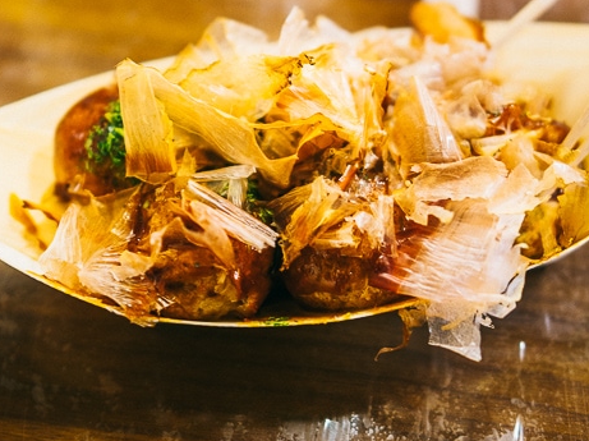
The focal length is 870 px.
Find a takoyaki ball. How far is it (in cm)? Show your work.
Position in the image: (198, 265)
Endpoints: (138, 215), (256, 312)
Size in pixels = sqrt((256 - 138)^2 + (312 - 215)^2) = 153 px
Real size: about 3.6 cm
Distance = focal length * real size / size in pixels = 870 * 3.6 / 153 = 20.5 cm
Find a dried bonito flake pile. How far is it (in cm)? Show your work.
Position in the image: (313, 175)
Endpoints: (26, 206), (581, 171)
Size in pixels = sqrt((581 - 26)^2 + (206 - 171)^2) = 556 px
Real size: about 13.8 cm
Distance = focal length * real size / size in pixels = 870 * 13.8 / 556 = 21.6 cm
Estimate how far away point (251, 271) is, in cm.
20.6
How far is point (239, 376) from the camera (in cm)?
22.8
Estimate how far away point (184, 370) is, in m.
0.230
